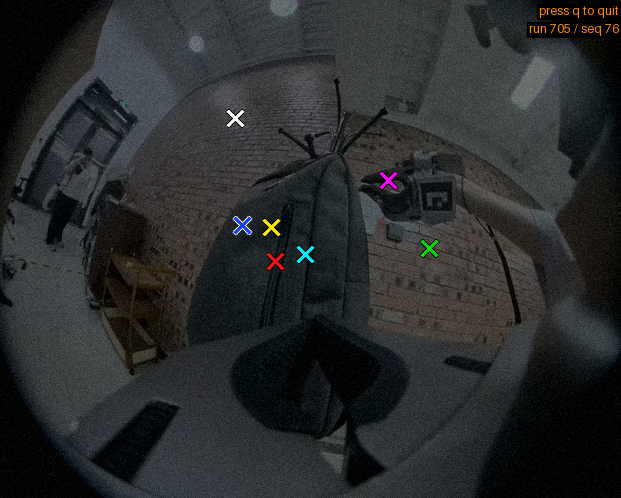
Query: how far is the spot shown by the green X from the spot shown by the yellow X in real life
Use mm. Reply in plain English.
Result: Around 839 mm, point to point.
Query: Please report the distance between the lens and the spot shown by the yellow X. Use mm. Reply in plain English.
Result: Maybe 170 mm.
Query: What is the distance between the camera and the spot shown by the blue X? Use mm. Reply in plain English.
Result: I'd say 183 mm.
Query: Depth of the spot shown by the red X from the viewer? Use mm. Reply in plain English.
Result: That's 152 mm.
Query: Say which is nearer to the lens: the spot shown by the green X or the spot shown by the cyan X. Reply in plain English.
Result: The spot shown by the cyan X.
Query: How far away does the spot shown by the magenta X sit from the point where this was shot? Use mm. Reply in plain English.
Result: The spot shown by the magenta X sits about 241 mm away.
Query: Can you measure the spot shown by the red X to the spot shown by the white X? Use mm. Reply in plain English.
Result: Looks like 1921 mm.
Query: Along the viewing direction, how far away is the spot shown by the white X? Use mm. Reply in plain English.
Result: It's 1189 mm away.
